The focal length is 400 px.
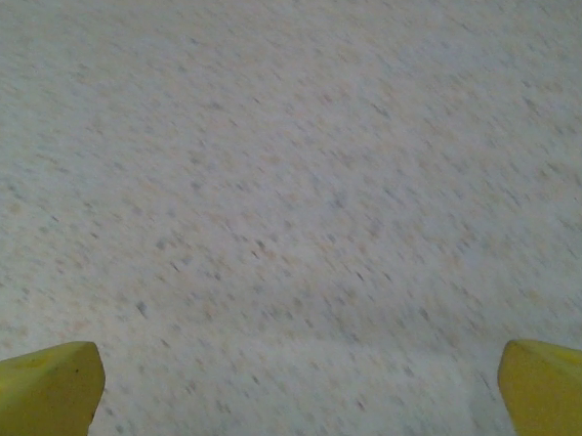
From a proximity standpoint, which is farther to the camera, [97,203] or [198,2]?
[198,2]

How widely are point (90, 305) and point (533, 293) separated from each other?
0.620ft

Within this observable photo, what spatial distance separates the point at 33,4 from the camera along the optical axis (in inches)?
12.92

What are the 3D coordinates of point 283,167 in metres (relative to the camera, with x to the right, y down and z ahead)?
(-0.004, -0.027, 0.213)

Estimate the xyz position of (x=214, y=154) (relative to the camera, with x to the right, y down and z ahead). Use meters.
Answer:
(-0.042, -0.035, 0.221)

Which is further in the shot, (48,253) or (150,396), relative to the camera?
(48,253)

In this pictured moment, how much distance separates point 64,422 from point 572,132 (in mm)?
254

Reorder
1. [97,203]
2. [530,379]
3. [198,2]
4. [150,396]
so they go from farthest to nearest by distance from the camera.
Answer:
[198,2] → [97,203] → [150,396] → [530,379]

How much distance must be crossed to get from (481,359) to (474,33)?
0.221m

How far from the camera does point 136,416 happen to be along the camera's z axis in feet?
0.489

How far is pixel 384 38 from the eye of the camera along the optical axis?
0.271 m

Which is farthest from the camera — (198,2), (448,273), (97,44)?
(198,2)

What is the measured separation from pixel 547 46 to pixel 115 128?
0.278 m

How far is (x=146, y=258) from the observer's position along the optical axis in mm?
187

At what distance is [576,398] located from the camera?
0.227 feet

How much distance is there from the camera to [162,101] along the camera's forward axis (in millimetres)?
248

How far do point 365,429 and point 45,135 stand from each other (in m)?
0.234

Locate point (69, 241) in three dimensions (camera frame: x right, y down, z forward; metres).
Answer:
(-0.108, 0.011, 0.195)

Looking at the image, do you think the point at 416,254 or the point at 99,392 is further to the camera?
the point at 416,254

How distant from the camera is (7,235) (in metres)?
0.199

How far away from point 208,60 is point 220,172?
101 millimetres

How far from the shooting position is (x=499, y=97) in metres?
0.232

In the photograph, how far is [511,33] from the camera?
0.873 feet
